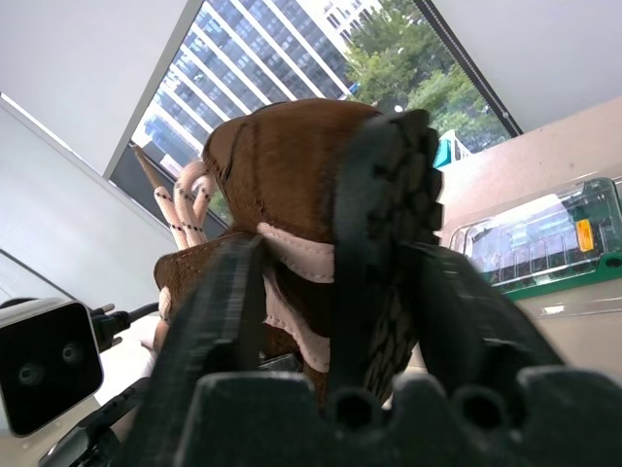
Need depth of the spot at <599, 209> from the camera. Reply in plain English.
The distance from the camera to the spot at <599, 209> is 36.2 cm.
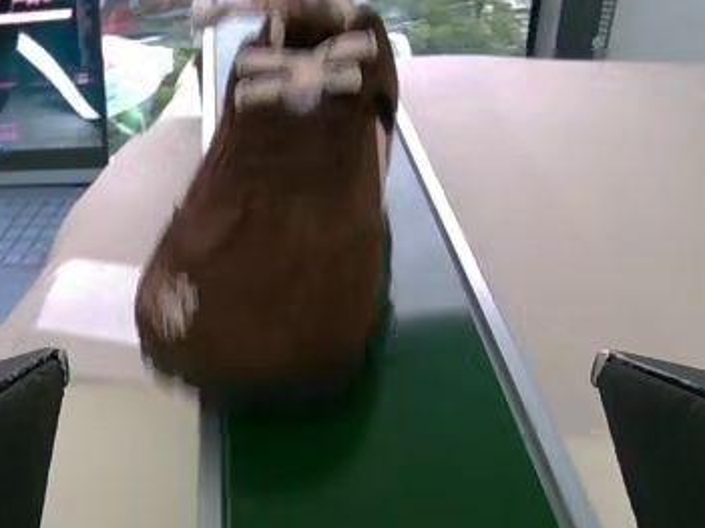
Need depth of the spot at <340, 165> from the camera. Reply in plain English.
The distance from the camera to the spot at <340, 165> is 19.9 cm.
